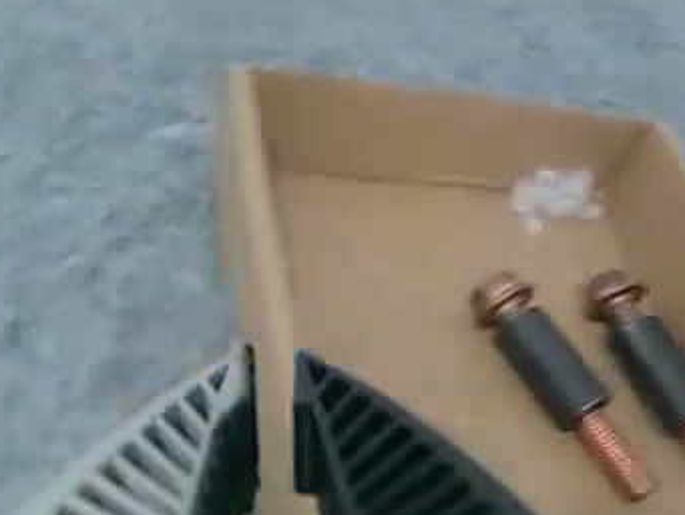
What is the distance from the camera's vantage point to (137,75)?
1.044 ft

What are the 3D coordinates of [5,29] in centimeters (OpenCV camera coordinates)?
(-11.6, -7.8, 31.5)

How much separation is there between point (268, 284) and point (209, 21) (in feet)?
0.570

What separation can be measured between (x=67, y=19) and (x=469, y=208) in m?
0.158

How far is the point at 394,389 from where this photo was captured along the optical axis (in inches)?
10.02

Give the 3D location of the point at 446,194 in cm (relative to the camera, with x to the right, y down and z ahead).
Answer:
(3.7, -2.2, 31.6)

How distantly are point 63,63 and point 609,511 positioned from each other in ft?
0.740

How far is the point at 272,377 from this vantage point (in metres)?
0.200

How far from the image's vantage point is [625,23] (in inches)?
17.34

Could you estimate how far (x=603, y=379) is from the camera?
27.9cm

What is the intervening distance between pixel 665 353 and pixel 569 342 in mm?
32

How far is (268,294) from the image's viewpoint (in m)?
0.209

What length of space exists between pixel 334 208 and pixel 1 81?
115mm

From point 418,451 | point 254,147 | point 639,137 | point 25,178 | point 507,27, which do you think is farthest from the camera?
point 507,27

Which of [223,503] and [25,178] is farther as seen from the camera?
[25,178]

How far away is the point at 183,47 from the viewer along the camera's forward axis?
0.336 m

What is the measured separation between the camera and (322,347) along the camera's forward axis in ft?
0.843

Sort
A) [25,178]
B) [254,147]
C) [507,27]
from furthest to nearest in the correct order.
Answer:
[507,27]
[25,178]
[254,147]

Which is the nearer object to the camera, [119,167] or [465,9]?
[119,167]

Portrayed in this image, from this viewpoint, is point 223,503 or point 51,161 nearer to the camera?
point 223,503

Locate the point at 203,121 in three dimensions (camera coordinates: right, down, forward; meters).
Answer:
(-0.047, -0.046, 0.312)

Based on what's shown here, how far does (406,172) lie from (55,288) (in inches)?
4.92

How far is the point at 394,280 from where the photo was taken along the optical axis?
0.282 meters
